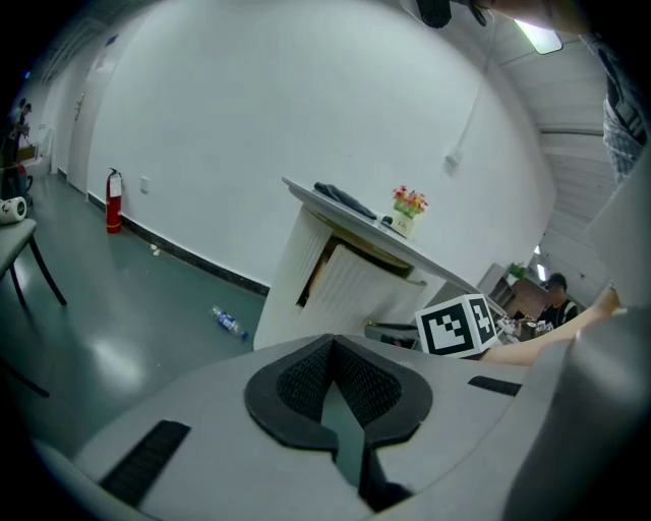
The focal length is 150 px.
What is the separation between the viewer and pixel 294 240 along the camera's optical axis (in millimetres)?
410

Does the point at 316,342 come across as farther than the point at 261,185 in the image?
No

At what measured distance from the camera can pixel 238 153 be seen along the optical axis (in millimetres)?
610

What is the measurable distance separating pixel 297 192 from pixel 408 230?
1.724ft

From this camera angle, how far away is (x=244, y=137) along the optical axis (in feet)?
1.907

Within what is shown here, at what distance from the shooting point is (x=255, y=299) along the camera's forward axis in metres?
0.902

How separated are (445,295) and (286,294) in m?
0.752

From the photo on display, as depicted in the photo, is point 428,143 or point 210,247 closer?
point 428,143

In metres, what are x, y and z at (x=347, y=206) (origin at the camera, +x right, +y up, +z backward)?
(0.042, 0.132, -0.359)

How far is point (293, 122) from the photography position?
57.5 cm

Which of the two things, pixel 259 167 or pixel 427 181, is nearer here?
pixel 259 167

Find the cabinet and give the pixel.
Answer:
[351, 289]

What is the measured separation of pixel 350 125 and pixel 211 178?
0.765 metres

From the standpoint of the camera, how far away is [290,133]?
598 millimetres

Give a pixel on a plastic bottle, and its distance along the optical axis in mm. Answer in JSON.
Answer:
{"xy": [230, 322], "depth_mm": 660}

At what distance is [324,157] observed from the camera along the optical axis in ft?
2.160

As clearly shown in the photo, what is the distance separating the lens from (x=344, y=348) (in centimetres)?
9.2

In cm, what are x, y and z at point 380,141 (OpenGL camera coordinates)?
(25.3, 59.1, -63.4)

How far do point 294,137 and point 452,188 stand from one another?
3.057 feet
